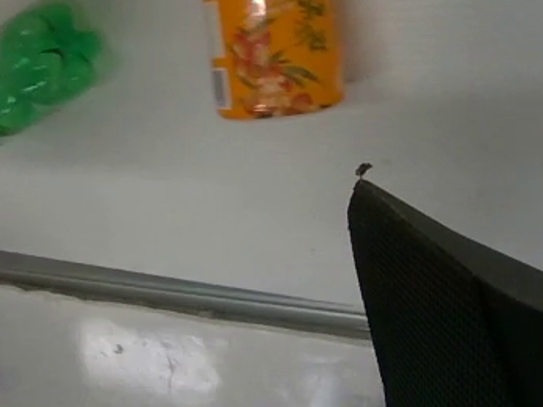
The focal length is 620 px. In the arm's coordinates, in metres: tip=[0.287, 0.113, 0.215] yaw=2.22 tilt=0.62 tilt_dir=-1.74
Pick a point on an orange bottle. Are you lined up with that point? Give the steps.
Orange bottle: at (266, 11)
Going straight down, the gripper lands at: (324, 28)
Offset right in the picture ≈ -0.024 m
Offset up in the picture ≈ 0.007 m
Picture right, in the arm's axes = (cos(yaw), sin(yaw)) = (cos(2.22), sin(2.22)) = (-0.605, 0.797)
Picture up, in the arm's axes = (-sin(yaw), cos(yaw)) = (-0.797, -0.605)
Move = offset right * picture right + offset up * picture up = -0.024 * (-0.605, 0.797) + 0.007 * (-0.797, -0.605) = (0.009, -0.023) m
Goal = tip + move = (0.287, 0.113) + (0.009, -0.023) = (0.296, 0.090) m
Length of the move = sqrt(0.009^2 + (-0.023)^2) = 0.025 m
Lined up (within 0.02 m)? 0.025 >= 0.02, so no
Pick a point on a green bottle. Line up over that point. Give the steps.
Green bottle: at (11, 85)
Going straight down, the gripper lands at: (324, 28)
Offset right in the picture ≈ -0.186 m
Offset up in the picture ≈ -0.061 m
Picture right, in the arm's axes = (cos(yaw), sin(yaw)) = (cos(2.22), sin(2.22)) = (-0.605, 0.797)
Picture up, in the arm's axes = (-sin(yaw), cos(yaw)) = (-0.797, -0.605)
Move = offset right * picture right + offset up * picture up = -0.186 * (-0.605, 0.797) + (-0.061) * (-0.797, -0.605) = (0.161, -0.111) m
Goal = tip + move = (0.287, 0.113) + (0.161, -0.111) = (0.448, 0.002) m
Length of the move = sqrt(0.161^2 + (-0.111)^2) = 0.196 m
Lined up to begin with (within 0.02 m)? 0.196 >= 0.02, so no
